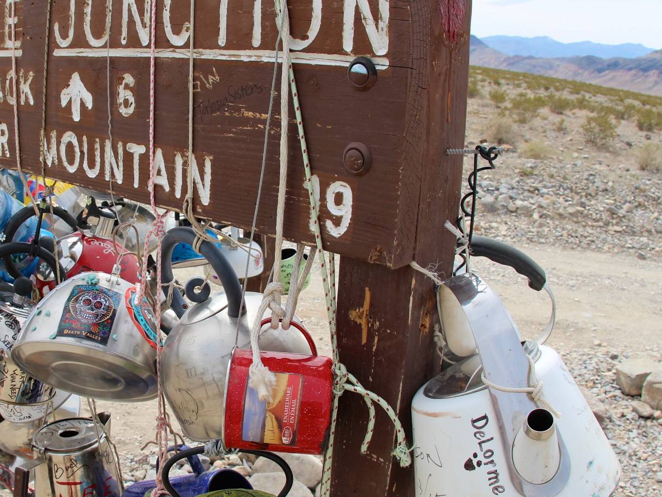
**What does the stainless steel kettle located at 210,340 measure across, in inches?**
About 7.6 inches, judging by the image.

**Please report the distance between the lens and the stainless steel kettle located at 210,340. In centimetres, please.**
I'd say 98.1 centimetres.

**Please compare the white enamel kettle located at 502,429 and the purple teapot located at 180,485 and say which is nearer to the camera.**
The white enamel kettle is closer.

